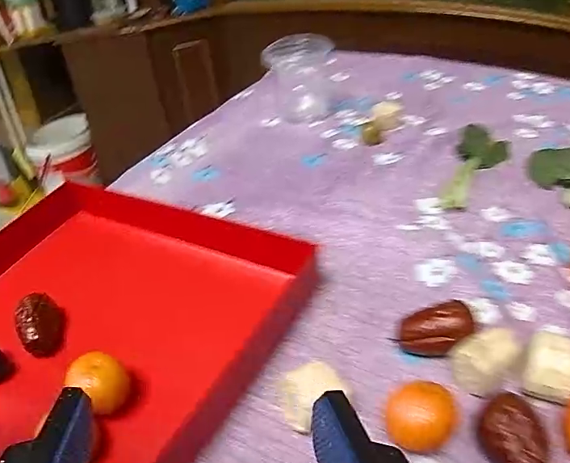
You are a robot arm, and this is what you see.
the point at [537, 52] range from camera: 1122 mm.
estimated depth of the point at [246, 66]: 1545 mm.
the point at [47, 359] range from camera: 279 mm.
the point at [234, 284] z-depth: 331 mm.
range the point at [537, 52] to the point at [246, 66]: 895 mm.
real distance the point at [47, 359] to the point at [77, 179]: 1778 mm.
